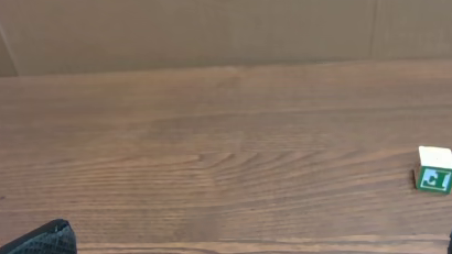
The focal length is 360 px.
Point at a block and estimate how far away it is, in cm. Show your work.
Pixel: (437, 169)
Endpoints: (433, 192), (439, 147)
Span in the image = √((439 − 433)² + (192 − 147)²) = 45 px
Real span ≈ 4.2 cm
Depth = focal length × real span / span in the image = 360 × 4.2 / 45 = 33.6 cm
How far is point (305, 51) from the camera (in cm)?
61.5
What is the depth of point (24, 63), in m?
0.674
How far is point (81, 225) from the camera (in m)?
0.320
